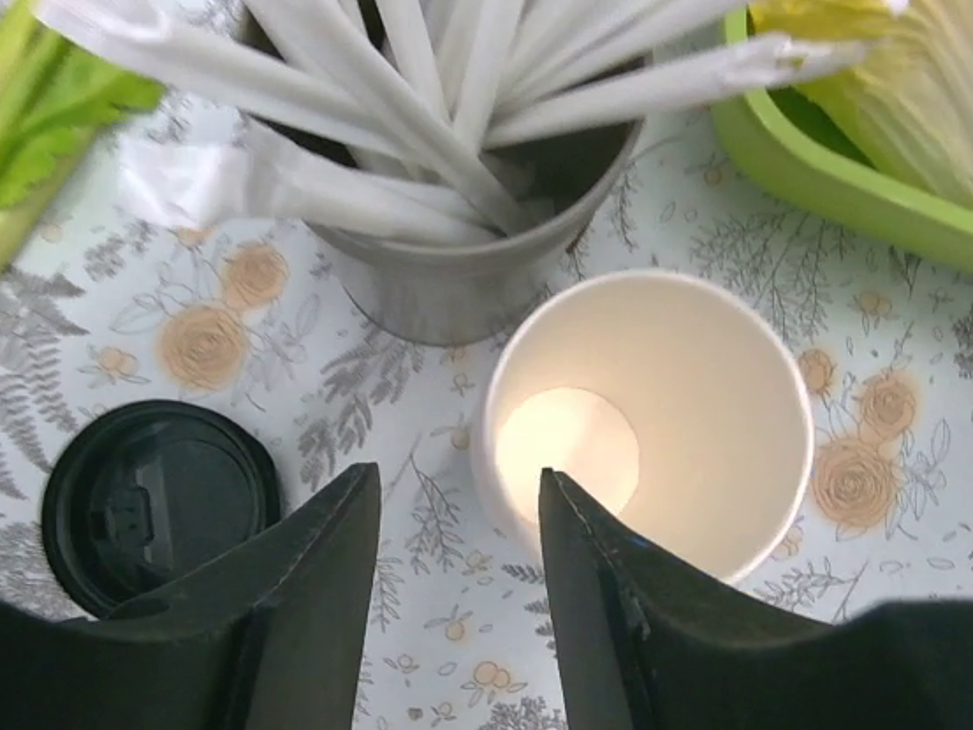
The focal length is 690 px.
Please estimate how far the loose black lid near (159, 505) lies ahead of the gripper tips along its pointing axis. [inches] 2.7in.
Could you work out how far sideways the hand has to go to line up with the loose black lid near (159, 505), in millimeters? Left 127mm.
